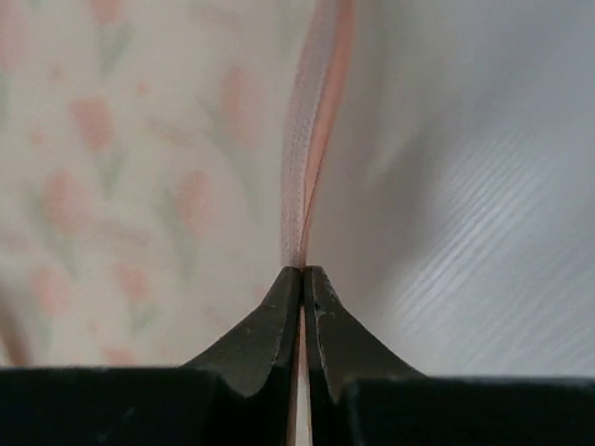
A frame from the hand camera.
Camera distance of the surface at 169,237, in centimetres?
~21 centimetres.

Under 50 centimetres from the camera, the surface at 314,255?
Yes.

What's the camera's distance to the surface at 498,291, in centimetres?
~18 centimetres.

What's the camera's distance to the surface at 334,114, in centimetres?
~17 centimetres.

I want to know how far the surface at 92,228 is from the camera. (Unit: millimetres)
~214 millimetres.

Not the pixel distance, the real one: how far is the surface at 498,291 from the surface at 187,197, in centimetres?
~13 centimetres.

